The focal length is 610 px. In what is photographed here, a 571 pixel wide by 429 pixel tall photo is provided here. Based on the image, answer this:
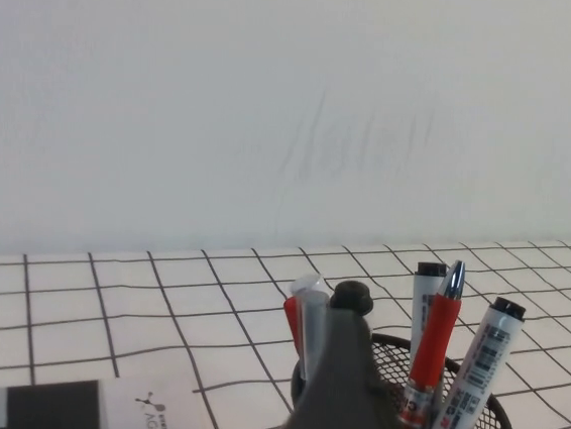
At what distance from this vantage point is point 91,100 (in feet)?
1.537

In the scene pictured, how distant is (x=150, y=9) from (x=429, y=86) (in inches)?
10.58

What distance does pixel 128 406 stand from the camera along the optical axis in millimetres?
378

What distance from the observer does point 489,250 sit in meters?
0.703

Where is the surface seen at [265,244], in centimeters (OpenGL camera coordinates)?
(-1.9, -3.0, -60.4)

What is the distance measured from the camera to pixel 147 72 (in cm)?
47.2

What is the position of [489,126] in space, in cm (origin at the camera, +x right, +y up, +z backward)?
(20.7, 8.9, -63.0)

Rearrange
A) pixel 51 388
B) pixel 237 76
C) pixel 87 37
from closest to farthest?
pixel 51 388 → pixel 87 37 → pixel 237 76

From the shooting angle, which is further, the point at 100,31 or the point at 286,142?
the point at 286,142

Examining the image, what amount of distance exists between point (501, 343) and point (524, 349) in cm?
29.2

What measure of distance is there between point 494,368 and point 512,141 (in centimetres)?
44.1

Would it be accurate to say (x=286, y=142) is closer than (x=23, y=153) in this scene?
No

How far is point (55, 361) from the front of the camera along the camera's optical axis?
0.404 m

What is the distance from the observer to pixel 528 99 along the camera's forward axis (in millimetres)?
630

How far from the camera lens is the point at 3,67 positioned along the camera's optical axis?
1.405ft

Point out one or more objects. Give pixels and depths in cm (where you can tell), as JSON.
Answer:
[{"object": "white marker", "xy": [482, 376], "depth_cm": 26.2}, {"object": "red pen", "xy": [432, 344], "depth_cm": 26.6}, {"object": "holder", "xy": [494, 426]}]

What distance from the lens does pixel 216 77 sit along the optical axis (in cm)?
49.7

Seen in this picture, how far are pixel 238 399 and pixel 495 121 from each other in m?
0.397
